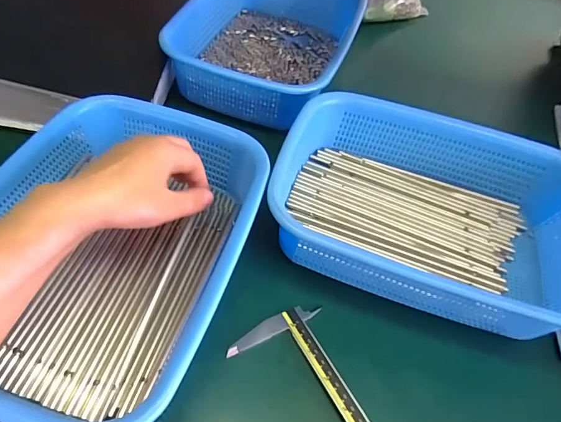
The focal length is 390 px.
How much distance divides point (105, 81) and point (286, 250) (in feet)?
1.66

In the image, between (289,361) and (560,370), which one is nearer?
(289,361)

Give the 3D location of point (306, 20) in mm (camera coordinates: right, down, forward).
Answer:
(34, -282, 637)

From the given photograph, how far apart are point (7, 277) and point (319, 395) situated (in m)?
0.24

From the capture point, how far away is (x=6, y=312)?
208mm

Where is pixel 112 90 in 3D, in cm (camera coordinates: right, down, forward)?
(-30.0, -21.1, 68.7)

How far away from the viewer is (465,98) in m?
0.96

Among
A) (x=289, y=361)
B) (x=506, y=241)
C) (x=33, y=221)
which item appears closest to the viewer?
(x=33, y=221)

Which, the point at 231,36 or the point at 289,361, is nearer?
the point at 289,361

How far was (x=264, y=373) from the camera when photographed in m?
0.31

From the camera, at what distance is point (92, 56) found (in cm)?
65.0

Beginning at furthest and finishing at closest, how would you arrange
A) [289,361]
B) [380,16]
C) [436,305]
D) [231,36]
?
1. [380,16]
2. [231,36]
3. [436,305]
4. [289,361]

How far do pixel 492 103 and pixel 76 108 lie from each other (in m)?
0.85

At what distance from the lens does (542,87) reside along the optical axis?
702 mm

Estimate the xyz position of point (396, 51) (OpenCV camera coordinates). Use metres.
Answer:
(0.191, -0.266, 0.738)

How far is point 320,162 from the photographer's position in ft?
1.50

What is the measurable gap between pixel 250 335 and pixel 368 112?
0.27 metres

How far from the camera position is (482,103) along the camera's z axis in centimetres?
93.7

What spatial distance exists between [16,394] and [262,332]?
0.626 feet

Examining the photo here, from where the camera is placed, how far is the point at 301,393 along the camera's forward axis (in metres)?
0.30

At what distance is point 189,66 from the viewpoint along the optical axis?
1.496ft

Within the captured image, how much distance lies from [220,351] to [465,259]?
237mm

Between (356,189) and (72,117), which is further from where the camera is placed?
(356,189)
